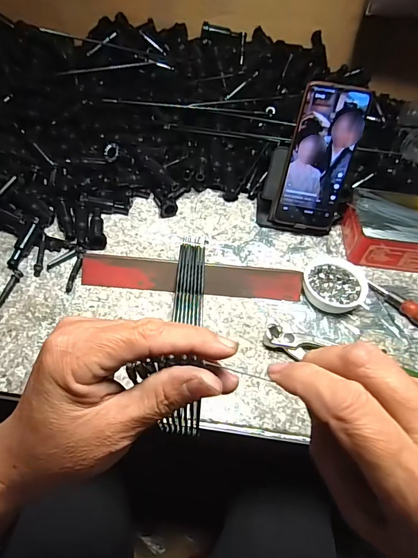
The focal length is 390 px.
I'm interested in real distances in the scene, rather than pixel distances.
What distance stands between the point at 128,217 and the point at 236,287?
0.613ft

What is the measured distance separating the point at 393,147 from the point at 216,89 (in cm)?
30.7

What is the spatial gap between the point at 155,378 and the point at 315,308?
1.110ft

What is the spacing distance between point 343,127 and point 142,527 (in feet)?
3.050

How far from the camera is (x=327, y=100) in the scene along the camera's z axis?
1.571 feet

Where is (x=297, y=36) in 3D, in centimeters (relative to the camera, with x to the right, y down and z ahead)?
(14.0, -39.1, 66.3)

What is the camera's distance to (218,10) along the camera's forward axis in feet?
2.093

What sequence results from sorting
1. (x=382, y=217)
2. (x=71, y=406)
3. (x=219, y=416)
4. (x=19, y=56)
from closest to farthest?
1. (x=71, y=406)
2. (x=219, y=416)
3. (x=382, y=217)
4. (x=19, y=56)

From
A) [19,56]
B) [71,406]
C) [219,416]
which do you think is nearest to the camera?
[71,406]

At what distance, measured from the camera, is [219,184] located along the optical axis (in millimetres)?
585

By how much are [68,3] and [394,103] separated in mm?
579

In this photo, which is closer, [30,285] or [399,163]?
[30,285]

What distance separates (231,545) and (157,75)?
656 millimetres

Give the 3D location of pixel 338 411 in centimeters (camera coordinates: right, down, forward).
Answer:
(4.9, 5.1, 15.0)

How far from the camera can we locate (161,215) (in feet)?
1.798

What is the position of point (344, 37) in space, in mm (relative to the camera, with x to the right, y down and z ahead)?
(215, -389, 667)

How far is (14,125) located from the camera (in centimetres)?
56.9

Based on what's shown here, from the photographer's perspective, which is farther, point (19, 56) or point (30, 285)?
point (19, 56)

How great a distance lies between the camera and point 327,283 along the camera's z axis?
486 millimetres

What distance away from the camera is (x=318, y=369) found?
0.167 meters

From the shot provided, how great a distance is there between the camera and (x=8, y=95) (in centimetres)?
59.8

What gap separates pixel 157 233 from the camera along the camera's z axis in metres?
0.528

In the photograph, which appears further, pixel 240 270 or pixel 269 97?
pixel 269 97
